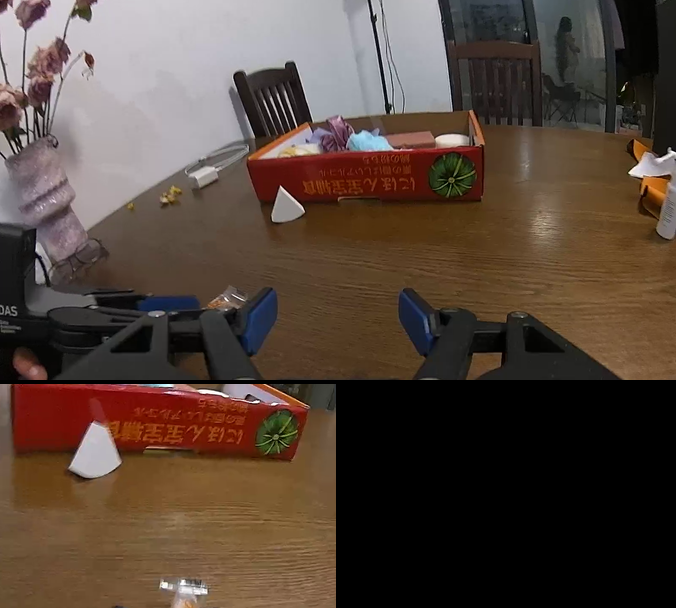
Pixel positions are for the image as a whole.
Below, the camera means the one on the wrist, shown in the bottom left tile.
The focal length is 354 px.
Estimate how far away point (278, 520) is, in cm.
28.3
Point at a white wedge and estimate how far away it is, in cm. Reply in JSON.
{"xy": [95, 448], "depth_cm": 28.1}
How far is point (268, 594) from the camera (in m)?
0.21
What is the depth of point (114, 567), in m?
0.20
